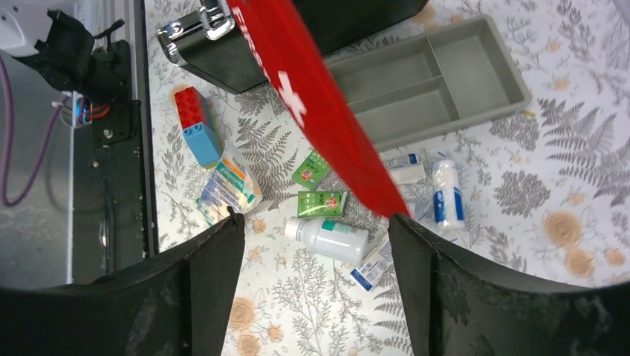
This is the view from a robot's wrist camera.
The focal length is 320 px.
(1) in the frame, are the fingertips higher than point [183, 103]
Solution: no
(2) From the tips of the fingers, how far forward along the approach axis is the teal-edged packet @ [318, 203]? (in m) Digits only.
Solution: 0.164
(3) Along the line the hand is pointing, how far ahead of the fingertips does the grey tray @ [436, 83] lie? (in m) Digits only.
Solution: 0.301
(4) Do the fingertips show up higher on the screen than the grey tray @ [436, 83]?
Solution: no
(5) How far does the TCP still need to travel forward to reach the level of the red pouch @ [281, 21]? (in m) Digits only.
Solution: 0.062
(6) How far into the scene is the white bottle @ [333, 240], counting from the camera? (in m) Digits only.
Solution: 0.379
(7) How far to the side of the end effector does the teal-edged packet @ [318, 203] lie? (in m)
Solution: 0.001 right
